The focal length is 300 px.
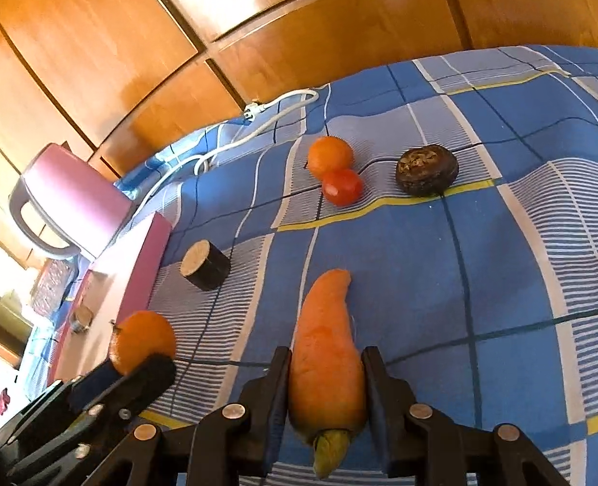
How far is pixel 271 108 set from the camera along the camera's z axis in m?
0.423

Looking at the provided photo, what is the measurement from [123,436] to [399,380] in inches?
4.65

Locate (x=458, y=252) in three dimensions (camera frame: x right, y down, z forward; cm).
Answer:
(8.5, 0.3, 14.2)

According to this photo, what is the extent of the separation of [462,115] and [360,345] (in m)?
0.223

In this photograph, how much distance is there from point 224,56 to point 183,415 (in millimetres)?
501

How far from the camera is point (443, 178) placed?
16.8 cm

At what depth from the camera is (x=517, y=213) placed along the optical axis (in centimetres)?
13.3

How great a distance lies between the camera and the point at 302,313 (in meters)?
0.127

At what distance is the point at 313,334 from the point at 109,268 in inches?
15.63

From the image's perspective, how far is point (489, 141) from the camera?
0.185 meters

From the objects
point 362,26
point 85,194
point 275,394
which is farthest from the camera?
point 85,194

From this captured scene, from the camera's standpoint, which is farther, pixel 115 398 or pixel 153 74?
pixel 153 74

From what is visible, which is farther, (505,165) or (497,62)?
(497,62)

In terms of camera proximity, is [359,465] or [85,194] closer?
[359,465]

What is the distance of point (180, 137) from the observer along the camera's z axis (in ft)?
1.786

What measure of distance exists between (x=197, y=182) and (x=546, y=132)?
374mm

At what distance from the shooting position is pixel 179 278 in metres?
0.265

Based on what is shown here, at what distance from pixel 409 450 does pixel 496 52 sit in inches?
18.15

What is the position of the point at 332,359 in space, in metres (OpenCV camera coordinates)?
(0.011, 0.041, 0.098)

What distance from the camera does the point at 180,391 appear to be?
0.556 feet

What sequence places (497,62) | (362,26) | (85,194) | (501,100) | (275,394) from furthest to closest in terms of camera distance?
(85,194)
(362,26)
(497,62)
(501,100)
(275,394)

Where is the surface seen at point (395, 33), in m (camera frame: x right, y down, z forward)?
(0.134, -0.325, 0.353)

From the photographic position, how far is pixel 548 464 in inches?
1.44
